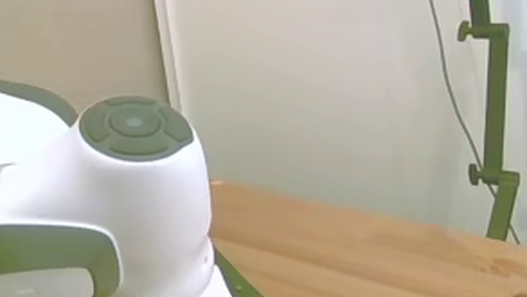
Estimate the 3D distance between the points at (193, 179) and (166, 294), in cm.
9.0
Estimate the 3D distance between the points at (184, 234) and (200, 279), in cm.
5.5
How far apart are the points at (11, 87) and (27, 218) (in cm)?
13.6
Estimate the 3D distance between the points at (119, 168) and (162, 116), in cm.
4.8
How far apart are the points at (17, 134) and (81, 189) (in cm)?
8.8
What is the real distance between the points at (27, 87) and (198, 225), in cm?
17.4
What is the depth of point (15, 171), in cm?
44.0
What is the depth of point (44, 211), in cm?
42.3
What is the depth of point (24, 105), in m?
0.514
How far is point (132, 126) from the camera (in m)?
0.432
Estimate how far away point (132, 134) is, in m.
0.426
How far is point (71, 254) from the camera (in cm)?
42.0
